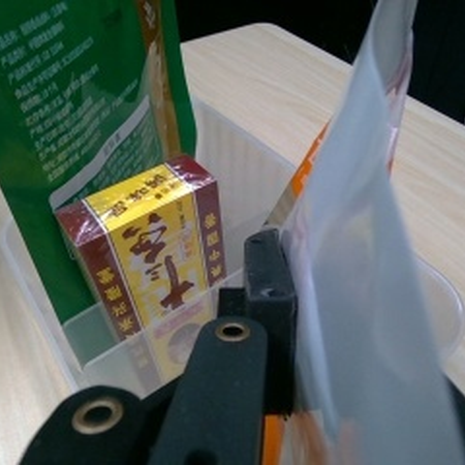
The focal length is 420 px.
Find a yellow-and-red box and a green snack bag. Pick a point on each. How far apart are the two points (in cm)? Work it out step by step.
Yellow-and-red box: pixel (142, 227), depth ≈ 15.1 cm
Green snack bag: pixel (62, 68), depth ≈ 13.2 cm
Difference across the image ≈ 5.4 cm
Depth difference = 15.1 - 13.2 = 1.9 cm
Straight-line distance = sqrt(difference across the image^2 + depth difference^2) = sqrt(5.4^2 + 1.9^2) = 5.7 cm
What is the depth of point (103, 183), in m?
0.175
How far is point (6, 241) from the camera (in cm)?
25.2
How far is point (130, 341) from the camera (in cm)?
17.6
